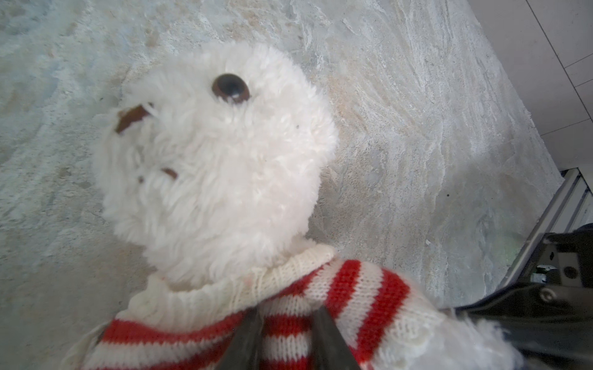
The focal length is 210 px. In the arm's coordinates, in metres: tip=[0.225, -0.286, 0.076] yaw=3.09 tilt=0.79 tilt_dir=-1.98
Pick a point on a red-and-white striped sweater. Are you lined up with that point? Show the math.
Red-and-white striped sweater: pixel (353, 288)
Going straight down, the gripper lands at: (284, 316)
Error right in the image ≈ 0.019 m
Error up in the image ≈ 0.014 m
Image right, in the arm's axes = (cos(yaw), sin(yaw)) = (cos(3.09), sin(3.09)) = (-0.999, 0.052)
Image up, in the arm's axes = (-sin(yaw), cos(yaw)) = (-0.052, -0.999)
Move = error right × image right + error up × image up = 0.019 × (-0.999, 0.052) + 0.014 × (-0.052, -0.999) = (-0.020, -0.013) m
Goal = tip + move = (0.225, -0.286) + (-0.020, -0.013) = (0.205, -0.299) m
Distance to move = √((-0.020)² + (-0.013)²) = 0.024 m
Lined up (within 0.02 m)? 0.024 ≥ 0.02, so no
